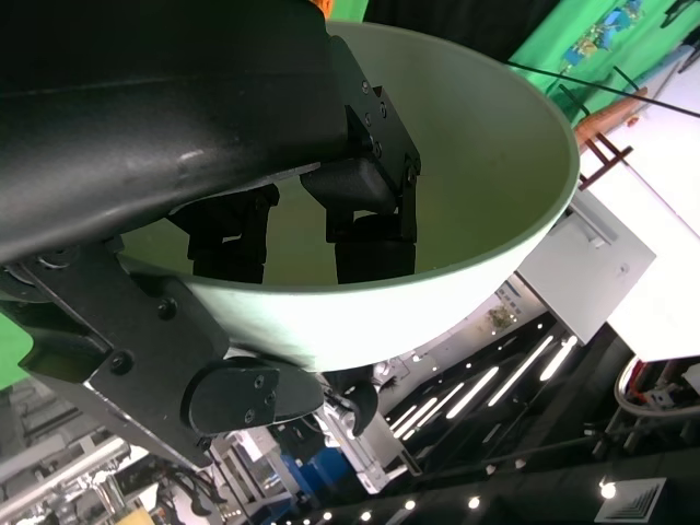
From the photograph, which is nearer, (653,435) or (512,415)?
(653,435)

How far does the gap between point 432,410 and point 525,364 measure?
1.669m

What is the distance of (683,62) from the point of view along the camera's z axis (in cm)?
118.6

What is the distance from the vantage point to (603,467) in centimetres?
412.9

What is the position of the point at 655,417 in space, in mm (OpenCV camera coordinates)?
(3136, 1613, 4418)

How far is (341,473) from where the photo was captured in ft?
25.444

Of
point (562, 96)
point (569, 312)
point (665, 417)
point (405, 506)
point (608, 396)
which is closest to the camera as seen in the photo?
point (562, 96)

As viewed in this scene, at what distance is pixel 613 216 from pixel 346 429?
1.825 metres

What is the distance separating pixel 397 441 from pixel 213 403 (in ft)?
24.007

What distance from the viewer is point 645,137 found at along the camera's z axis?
5.260 feet

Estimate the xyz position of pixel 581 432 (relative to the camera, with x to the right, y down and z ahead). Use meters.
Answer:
(2.852, 2.148, 5.366)

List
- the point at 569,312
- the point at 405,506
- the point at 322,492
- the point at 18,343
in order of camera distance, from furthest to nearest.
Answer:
the point at 322,492 → the point at 405,506 → the point at 569,312 → the point at 18,343

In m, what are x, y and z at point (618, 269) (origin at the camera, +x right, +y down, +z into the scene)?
(0.760, 0.017, 1.228)

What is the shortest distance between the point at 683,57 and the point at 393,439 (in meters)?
6.635

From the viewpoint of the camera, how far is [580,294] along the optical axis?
1.138 meters

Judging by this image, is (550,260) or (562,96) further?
(550,260)

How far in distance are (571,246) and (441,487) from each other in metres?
6.057

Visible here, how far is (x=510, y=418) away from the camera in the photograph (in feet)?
20.949

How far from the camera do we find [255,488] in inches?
276.60

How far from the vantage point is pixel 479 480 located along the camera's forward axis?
226.04 inches

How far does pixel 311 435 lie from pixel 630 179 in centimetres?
263.0

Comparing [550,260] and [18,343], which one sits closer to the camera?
[18,343]

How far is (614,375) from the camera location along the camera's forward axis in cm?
564.6
